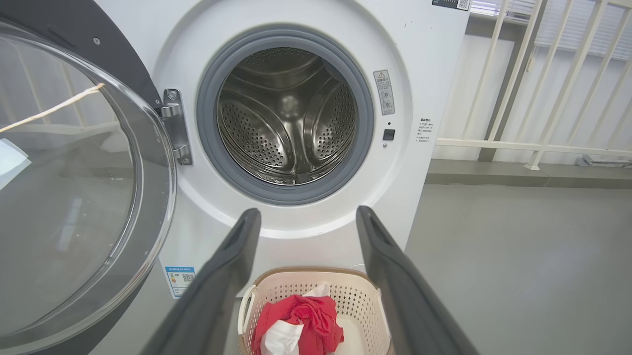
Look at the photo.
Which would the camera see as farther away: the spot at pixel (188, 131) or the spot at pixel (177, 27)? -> spot at pixel (188, 131)
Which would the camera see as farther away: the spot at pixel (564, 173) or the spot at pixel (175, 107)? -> spot at pixel (564, 173)
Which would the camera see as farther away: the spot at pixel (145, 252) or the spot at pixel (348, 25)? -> spot at pixel (348, 25)
